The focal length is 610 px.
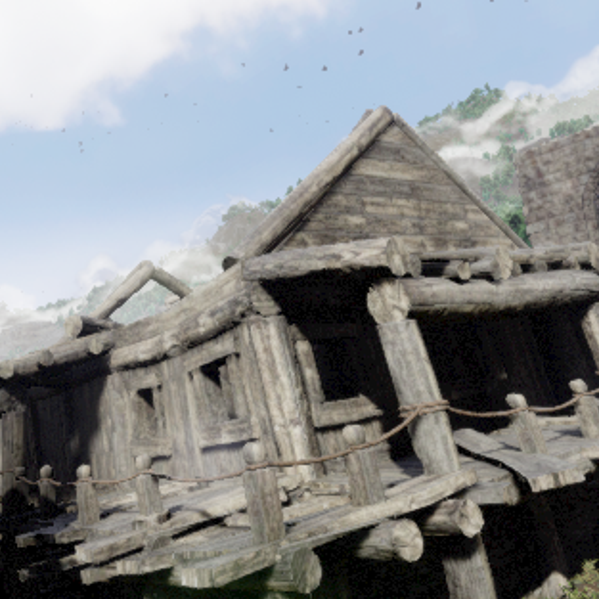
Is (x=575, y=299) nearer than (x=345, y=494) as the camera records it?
No

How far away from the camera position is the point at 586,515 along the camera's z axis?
12.6m

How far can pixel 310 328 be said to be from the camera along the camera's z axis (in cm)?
903

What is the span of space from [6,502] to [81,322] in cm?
364

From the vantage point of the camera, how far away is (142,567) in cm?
529

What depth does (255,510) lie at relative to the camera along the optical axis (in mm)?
4797

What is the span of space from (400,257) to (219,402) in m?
3.84

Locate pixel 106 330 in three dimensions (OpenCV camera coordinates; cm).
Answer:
(-409, 66, 1231)

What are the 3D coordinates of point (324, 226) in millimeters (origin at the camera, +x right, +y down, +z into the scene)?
(315, -1146, 10412)

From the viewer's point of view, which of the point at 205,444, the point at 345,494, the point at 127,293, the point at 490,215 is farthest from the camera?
the point at 127,293

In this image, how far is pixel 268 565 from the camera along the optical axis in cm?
440

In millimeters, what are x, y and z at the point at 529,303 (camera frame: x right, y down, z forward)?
(2899, 105, 8734)

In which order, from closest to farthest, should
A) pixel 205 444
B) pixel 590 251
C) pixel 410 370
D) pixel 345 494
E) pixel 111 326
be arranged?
pixel 410 370
pixel 345 494
pixel 205 444
pixel 590 251
pixel 111 326

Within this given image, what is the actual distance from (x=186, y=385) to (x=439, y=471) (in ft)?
15.3

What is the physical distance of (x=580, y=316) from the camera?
1009cm

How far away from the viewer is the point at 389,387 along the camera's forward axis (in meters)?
9.77

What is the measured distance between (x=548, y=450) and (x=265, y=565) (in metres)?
4.43

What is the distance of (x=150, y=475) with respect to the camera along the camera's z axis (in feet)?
21.5

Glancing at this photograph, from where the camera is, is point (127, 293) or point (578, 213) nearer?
point (127, 293)

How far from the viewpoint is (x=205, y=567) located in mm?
4193

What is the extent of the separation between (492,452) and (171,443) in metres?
5.02

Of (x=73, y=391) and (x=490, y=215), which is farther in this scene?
(x=490, y=215)

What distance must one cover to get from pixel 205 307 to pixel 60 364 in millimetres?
3639
